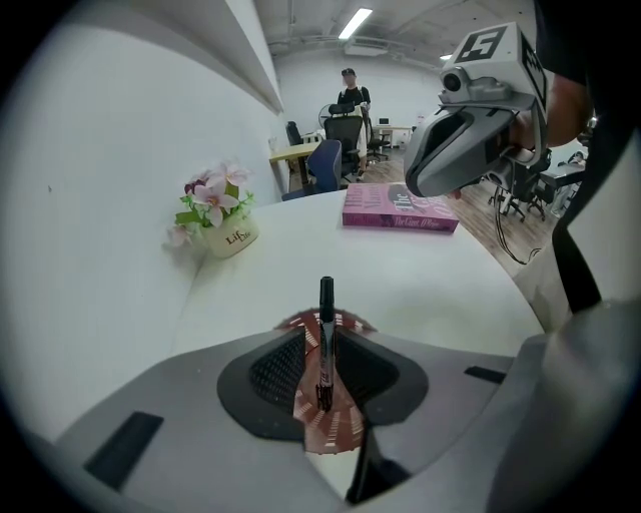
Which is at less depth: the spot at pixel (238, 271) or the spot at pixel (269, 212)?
spot at pixel (238, 271)
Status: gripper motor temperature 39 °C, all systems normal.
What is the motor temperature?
The gripper motor temperature is 39 °C.
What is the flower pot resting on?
a white tabletop
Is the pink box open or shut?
The pink box is shut.
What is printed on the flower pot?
dark lettering
